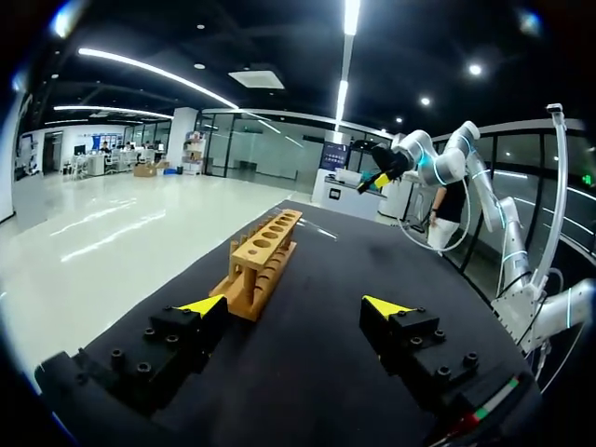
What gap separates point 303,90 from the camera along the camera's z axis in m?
3.815

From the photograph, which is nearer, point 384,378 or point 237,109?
point 384,378

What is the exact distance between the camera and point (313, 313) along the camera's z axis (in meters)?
0.254

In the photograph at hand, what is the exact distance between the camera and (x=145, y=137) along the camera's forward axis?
5029 millimetres

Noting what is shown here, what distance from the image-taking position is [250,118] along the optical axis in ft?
17.803

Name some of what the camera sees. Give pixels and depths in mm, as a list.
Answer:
- rack [263,262]: 196 mm

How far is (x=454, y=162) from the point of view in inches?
17.86

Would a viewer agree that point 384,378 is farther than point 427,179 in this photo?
No

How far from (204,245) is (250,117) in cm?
505.7

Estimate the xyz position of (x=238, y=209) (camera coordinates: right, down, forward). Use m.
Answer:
(-1.179, -0.337, 3.508)

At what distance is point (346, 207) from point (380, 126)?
3.403 m

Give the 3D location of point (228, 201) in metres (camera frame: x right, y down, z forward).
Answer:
(-1.514, -0.525, 3.812)

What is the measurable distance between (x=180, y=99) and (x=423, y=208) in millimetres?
7311

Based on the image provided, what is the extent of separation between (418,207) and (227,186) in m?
4.891

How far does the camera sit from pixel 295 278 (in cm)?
33.2

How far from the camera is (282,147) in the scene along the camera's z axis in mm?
5679

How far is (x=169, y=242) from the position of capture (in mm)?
1848

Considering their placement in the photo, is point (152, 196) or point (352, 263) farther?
point (152, 196)
